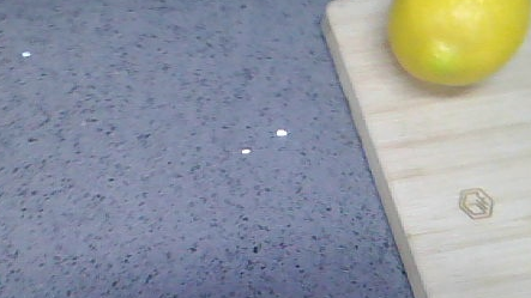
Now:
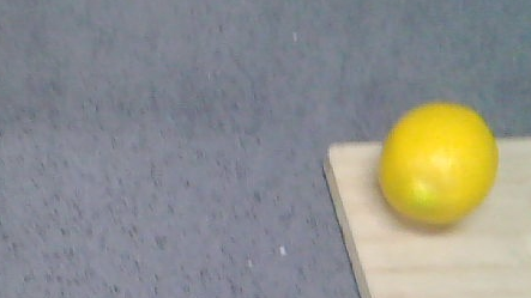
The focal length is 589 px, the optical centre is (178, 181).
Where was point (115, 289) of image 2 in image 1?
[98, 196]
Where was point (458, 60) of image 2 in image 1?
out of view
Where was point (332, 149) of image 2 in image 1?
[331, 6]
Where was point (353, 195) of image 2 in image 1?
[357, 59]
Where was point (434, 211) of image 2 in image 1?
[455, 70]
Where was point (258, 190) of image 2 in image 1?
[247, 65]
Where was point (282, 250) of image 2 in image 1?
[281, 132]
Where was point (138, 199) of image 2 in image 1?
[111, 92]
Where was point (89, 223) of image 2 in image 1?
[59, 126]
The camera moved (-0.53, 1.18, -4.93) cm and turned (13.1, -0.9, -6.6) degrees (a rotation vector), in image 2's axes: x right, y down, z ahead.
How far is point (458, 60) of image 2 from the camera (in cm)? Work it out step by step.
Same point in image 1: out of view, so can't triangulate
Estimated depth ~ 51.4 cm
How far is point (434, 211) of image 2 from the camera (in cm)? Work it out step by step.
Same point in image 1: (455, 70)
Lens distortion: small
Corrected for the turn = (455, 70) rotated by (-13.1, 0.9, 6.6) degrees = (467, 238)
Disparity in x = 467 - 434 = 33 px
Pixels from centre = 467 - 178 = 289 px
Depth = (focal length * move right - pixels from centre * move ahead) / disparity = (589 * (-0.53) - 289 * (-4.93)) / 33 = (-312.17 - (-1424.77)) / 33 = 1112.6 / 33 = 33.7 cm
